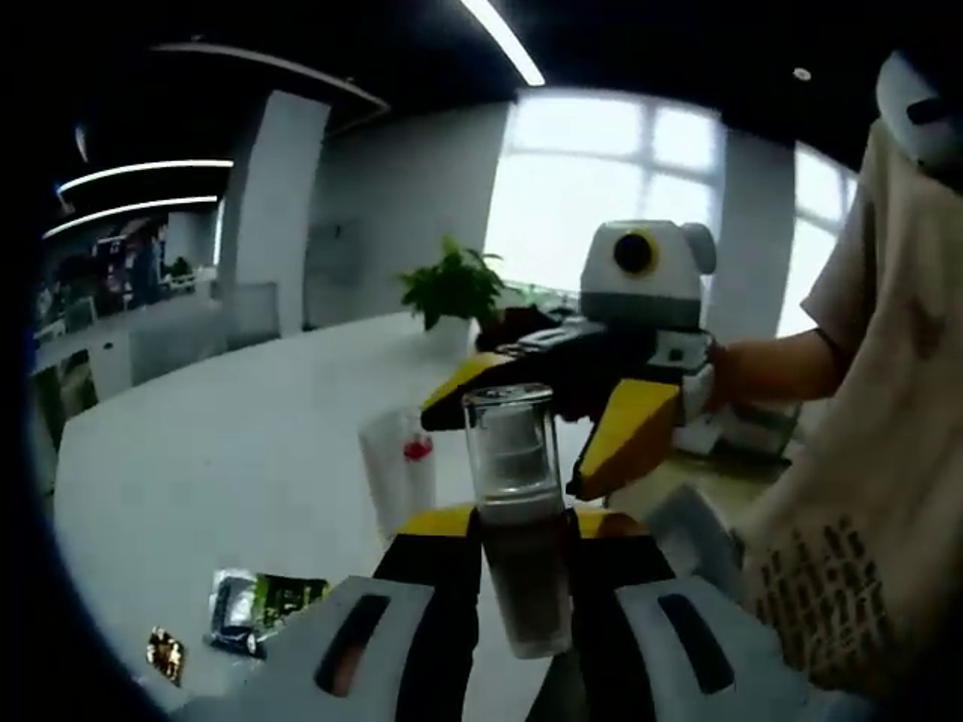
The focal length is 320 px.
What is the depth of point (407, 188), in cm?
232.6
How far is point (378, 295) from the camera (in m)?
2.677
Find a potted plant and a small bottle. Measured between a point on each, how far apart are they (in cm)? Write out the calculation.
Potted plant: at (456, 292), depth ~ 95.6 cm
Small bottle: at (509, 424), depth ~ 8.5 cm
Offset across the image ~ 30.9 cm
Depth offset = 95.6 - 8.5 = 87.1 cm
Total distance = sqrt(offset across the image**2 + depth offset**2) = sqrt(30.9**2 + 87.1**2) = 92.4 cm
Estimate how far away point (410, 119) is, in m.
2.136
